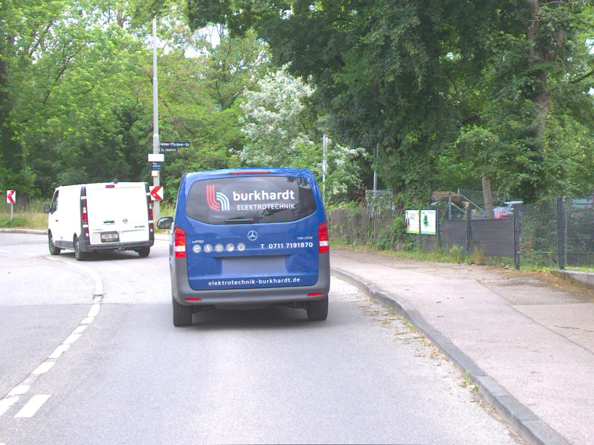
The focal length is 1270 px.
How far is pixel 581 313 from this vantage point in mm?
14502

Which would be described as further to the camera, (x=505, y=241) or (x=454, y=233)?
(x=454, y=233)

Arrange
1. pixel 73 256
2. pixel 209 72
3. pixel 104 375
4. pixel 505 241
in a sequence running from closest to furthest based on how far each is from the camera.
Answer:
pixel 104 375, pixel 505 241, pixel 73 256, pixel 209 72

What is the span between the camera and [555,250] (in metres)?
23.8

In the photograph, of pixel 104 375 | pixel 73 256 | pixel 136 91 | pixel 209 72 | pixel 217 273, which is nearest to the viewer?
pixel 104 375

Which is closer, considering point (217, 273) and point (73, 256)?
point (217, 273)

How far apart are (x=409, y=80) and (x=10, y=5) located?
26.9 m

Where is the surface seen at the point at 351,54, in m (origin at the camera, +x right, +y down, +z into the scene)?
(1.33, -4.08, 30.99)

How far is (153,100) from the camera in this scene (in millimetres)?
54076

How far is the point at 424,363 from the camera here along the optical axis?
37.1 ft

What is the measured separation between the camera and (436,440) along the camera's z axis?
318 inches

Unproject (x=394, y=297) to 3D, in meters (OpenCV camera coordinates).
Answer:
(1.30, 1.00, 16.96)

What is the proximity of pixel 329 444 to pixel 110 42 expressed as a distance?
4606 cm

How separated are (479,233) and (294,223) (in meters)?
10.7

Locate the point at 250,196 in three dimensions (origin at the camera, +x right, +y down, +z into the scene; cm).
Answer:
(-51, -28, 1410)

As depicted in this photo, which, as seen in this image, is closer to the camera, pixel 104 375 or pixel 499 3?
pixel 104 375

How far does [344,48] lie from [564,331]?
54.8 feet

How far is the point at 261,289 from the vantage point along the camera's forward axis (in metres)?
14.1

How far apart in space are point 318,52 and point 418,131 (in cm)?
331

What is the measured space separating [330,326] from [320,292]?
2.39 ft

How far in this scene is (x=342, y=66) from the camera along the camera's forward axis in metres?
31.5

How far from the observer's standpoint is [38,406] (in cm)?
945

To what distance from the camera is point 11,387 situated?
10.5 metres
